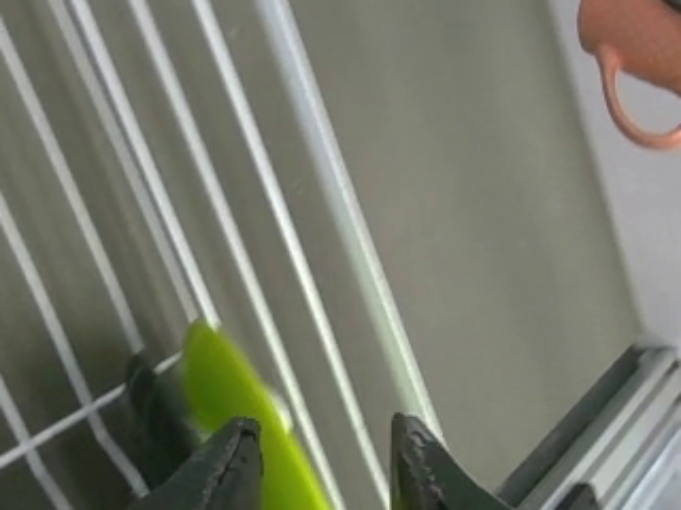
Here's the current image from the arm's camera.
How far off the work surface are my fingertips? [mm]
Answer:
Approximately 219 millimeters
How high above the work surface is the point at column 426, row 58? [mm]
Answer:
Approximately 0 millimeters
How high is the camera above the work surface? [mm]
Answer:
Approximately 327 millimeters
